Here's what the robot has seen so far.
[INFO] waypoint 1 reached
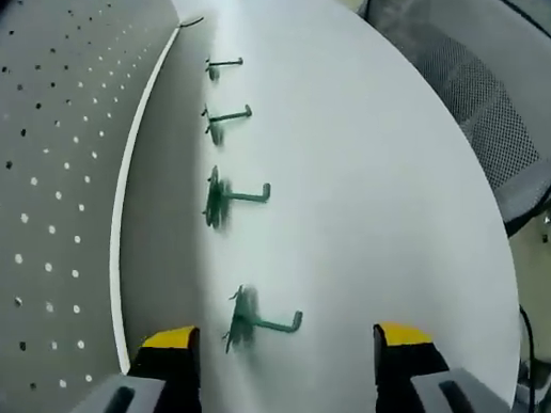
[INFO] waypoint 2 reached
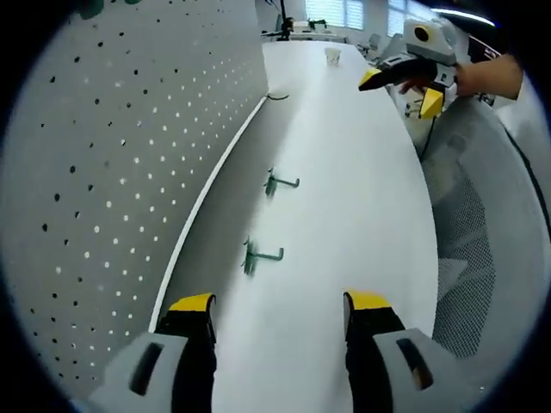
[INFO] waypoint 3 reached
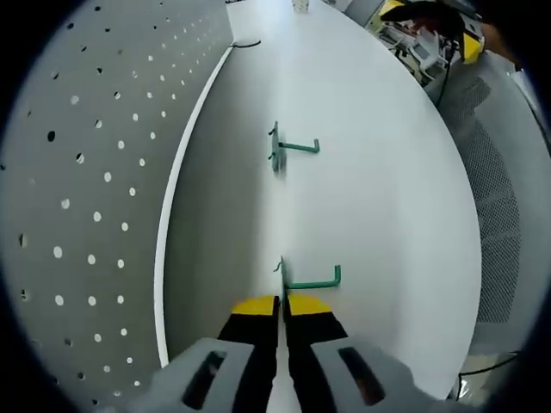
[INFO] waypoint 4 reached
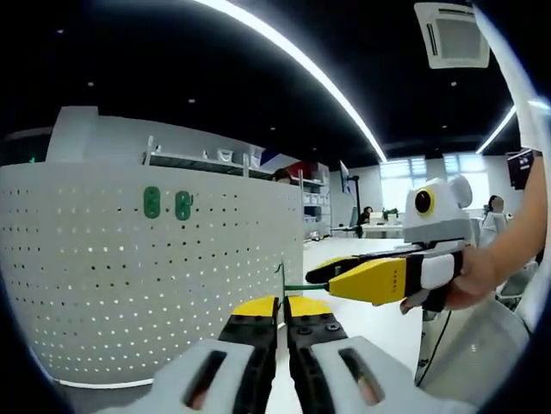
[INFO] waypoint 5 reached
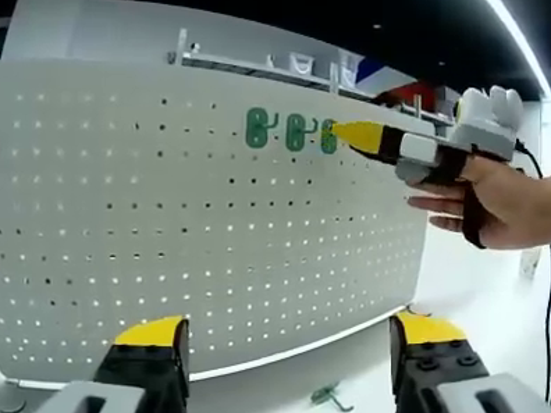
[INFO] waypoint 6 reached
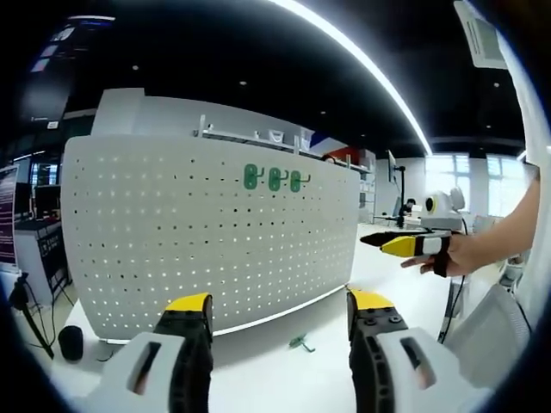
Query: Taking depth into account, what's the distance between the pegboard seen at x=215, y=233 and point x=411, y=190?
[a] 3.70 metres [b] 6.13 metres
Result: b
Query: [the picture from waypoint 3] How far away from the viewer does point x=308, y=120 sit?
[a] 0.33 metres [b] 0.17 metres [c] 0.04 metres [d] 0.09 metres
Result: b
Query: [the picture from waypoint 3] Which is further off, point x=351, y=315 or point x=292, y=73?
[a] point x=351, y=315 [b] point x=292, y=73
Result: b
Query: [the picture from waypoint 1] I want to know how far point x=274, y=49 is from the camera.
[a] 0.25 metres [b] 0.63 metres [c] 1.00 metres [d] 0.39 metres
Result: a
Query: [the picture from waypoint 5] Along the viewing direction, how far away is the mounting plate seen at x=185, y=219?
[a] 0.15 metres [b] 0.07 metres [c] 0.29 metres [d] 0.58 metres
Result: c
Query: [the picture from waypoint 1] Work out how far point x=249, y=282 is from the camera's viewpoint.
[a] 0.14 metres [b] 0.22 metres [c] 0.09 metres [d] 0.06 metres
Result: a
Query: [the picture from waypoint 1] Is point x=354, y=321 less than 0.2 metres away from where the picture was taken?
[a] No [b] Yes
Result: b
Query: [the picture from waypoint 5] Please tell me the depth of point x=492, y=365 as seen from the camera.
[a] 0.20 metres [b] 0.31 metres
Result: b
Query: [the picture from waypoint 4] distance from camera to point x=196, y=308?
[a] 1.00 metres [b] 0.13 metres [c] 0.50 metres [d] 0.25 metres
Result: d
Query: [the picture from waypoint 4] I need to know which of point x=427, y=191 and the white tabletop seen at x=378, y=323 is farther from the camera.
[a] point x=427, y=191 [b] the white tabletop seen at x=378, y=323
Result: b
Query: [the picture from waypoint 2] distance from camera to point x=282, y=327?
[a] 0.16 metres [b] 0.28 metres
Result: a
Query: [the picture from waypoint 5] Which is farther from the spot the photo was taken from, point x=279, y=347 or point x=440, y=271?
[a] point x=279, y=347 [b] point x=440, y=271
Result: b
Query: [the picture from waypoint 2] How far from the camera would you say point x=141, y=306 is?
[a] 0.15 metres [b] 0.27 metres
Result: a
